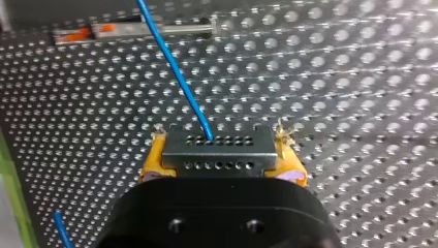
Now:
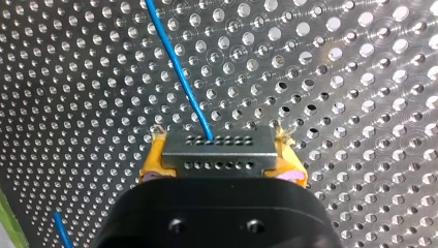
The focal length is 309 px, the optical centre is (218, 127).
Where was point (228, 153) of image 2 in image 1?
moved
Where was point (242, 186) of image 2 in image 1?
on the gripper
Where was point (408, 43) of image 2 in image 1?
[348, 204]
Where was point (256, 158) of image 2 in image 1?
moved
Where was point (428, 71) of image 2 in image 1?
[360, 222]
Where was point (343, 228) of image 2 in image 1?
out of view
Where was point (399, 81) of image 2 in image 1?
[342, 224]
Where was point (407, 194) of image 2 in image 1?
out of view
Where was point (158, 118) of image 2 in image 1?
hidden
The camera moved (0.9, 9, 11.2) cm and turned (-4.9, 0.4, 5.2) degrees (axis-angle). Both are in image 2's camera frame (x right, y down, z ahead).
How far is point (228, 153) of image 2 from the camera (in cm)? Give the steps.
Match in image 1: it moved, so can't triangulate
Depth by eye ≈ 11.5 cm
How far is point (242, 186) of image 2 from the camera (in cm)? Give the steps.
Match in image 1: it moves with the camera, so can't triangulate
Depth by eye ≈ 8.5 cm
